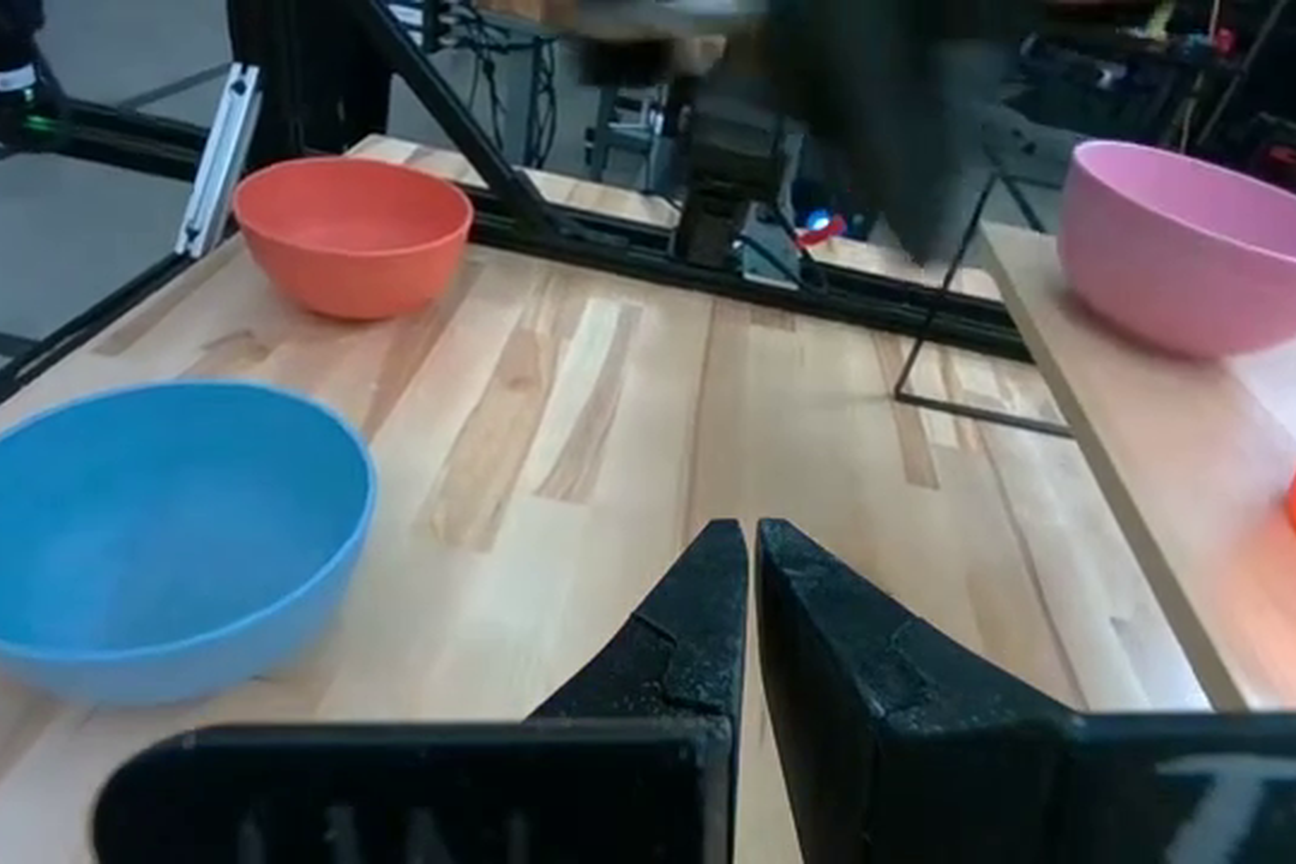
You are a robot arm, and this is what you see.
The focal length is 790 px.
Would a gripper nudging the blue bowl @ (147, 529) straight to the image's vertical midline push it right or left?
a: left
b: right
b
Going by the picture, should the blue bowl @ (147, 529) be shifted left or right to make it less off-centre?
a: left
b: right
b
